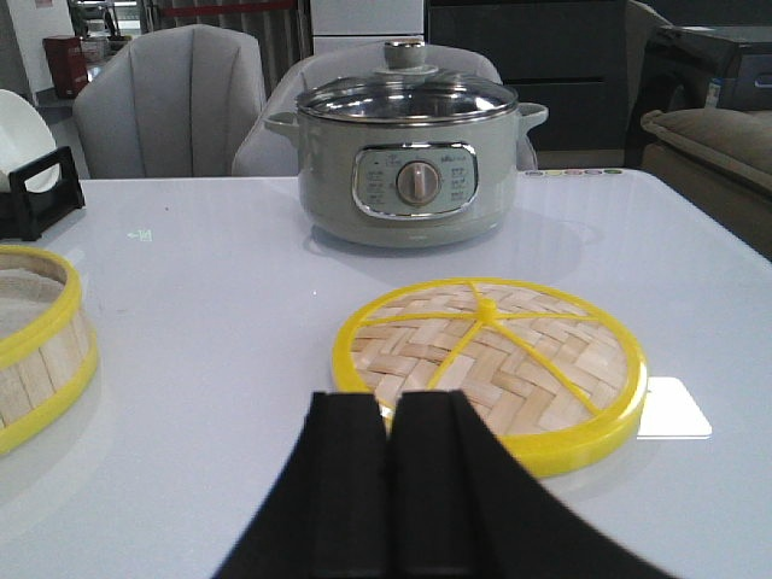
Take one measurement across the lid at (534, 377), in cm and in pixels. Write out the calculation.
Physical size ≈ 21.4 cm
Opposite edges: (356, 313), (639, 416)
Size in the image = sqrt((639 - 356)^2 + (416 - 313)^2) = 301 px
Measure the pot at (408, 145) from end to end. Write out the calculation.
Physical size ≈ 25.2 cm
Opposite edges: (298, 96), (508, 207)
Size in the image = sqrt((508 - 298)^2 + (207 - 96)^2) = 238 px
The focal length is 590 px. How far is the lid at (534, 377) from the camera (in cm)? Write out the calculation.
Distance = focal length * physical size / size in the image = 590 * 21.4 / 301 = 41.9 cm
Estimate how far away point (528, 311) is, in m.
0.44
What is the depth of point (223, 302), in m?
0.54
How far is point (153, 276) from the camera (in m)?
0.59
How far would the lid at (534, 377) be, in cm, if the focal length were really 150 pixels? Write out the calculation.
Distance = focal length * physical size / size in the image = 150 * 21.4 / 301 = 10.7 cm
